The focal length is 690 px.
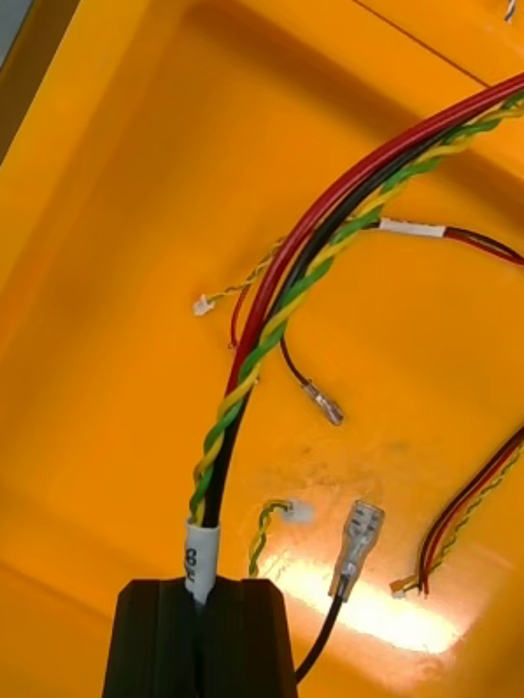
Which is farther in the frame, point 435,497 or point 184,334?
point 435,497

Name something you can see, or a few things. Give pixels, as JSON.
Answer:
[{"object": "cable", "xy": [218, 441]}]

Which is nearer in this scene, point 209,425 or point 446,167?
point 446,167

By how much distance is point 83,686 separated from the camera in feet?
1.03

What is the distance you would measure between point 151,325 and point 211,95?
94 mm

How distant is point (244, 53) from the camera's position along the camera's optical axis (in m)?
0.23

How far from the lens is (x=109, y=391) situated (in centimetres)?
29.1

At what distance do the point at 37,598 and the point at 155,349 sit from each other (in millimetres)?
141

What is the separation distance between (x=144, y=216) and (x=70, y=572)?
0.586 ft

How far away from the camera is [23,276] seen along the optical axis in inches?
8.71

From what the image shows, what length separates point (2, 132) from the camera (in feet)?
0.82

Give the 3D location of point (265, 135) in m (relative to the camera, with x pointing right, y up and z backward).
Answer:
(0.001, 0.077, -0.246)

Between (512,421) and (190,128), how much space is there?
17.6cm

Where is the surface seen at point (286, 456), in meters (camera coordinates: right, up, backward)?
(0.010, -0.045, -0.305)

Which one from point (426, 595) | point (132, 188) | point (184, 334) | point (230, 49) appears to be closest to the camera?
point (230, 49)

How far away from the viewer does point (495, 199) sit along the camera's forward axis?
25.6 centimetres

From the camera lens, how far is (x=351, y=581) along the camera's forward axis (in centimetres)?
33.2

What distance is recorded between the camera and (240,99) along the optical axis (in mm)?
240
